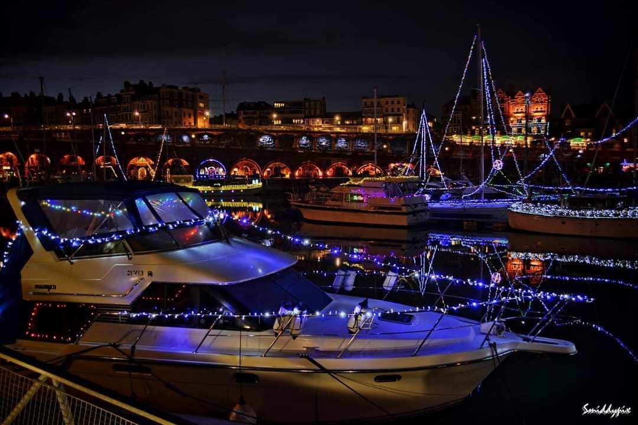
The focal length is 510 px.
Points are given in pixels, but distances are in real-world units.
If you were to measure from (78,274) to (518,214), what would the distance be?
25.2 m

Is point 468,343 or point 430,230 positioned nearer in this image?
point 468,343

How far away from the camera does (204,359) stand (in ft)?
24.7

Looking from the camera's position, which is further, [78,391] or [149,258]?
[149,258]

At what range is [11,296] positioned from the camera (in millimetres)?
8945

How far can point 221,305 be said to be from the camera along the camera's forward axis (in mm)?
8109

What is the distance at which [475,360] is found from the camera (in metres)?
7.62

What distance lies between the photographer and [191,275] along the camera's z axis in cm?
825

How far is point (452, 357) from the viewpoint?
7.52 meters

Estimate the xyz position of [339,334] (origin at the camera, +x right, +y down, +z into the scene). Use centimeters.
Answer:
(31, 187, 784)

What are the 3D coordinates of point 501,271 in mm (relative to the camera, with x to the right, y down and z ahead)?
(6718, 2149, 18844)

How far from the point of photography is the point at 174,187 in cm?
1018

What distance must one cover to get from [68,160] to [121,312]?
6796 centimetres

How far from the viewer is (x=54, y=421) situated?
18.1 feet

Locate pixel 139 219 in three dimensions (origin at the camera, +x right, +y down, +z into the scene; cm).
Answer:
(-319, 12, 912)

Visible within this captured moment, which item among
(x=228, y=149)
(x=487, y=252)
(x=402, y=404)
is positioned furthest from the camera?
(x=228, y=149)

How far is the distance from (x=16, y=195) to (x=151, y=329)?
12.9 feet

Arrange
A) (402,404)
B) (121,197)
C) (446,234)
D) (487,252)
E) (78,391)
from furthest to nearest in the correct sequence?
(446,234) > (487,252) > (121,197) > (402,404) > (78,391)

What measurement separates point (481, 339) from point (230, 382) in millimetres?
3899

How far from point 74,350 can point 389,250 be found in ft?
59.8

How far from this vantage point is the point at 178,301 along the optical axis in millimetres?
8250

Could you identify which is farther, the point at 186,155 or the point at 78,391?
the point at 186,155

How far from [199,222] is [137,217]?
1227 millimetres
